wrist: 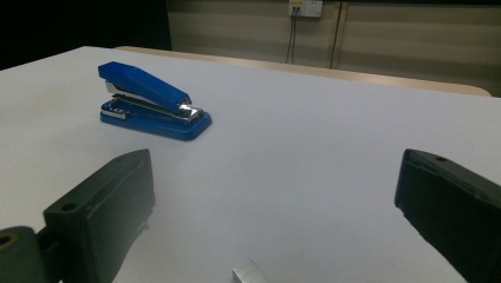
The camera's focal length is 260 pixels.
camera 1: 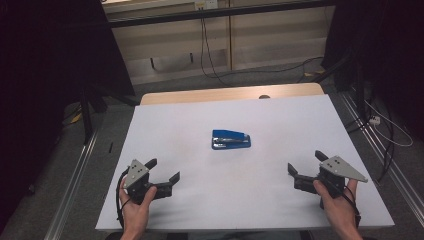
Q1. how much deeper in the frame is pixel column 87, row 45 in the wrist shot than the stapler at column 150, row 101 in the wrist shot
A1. approximately 26.3 in

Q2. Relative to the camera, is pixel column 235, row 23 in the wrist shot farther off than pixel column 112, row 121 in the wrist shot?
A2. yes

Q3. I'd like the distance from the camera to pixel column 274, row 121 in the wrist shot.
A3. approximately 11.7 in

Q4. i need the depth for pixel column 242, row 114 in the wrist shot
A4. approximately 12.2 in

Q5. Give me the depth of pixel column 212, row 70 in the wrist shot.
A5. approximately 17.3 in

